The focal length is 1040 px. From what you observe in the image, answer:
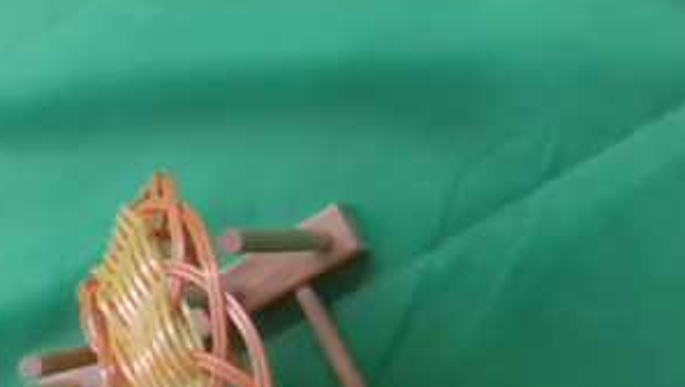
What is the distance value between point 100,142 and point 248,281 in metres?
0.098

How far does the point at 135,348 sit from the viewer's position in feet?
1.034

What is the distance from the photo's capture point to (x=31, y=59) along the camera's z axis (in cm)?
47.1

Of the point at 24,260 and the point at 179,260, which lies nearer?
the point at 179,260

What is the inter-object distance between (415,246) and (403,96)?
0.060 meters

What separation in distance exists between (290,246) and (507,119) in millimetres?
102

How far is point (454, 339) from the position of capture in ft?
1.350

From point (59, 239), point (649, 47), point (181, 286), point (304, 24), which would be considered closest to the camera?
point (181, 286)

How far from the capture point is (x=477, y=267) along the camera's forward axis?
40.9 cm

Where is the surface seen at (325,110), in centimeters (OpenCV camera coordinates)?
(-0.7, -3.4, 42.9)

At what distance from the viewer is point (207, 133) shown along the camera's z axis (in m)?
0.445

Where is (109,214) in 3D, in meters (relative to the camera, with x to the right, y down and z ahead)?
(-0.102, 0.009, 0.457)

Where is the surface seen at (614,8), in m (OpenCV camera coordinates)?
(0.102, -0.069, 0.397)

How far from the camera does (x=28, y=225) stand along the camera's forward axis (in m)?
0.470

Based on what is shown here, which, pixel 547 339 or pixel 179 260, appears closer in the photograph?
pixel 179 260

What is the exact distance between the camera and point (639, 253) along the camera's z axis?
1.286 feet

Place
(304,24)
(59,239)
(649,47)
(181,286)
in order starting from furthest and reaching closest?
(59,239) > (304,24) > (649,47) > (181,286)

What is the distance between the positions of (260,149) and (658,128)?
0.158 m

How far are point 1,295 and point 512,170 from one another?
0.237 meters

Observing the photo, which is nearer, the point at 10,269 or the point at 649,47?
the point at 649,47

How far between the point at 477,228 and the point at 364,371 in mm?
74

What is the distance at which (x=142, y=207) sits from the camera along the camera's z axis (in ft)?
1.098

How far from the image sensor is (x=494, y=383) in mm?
407
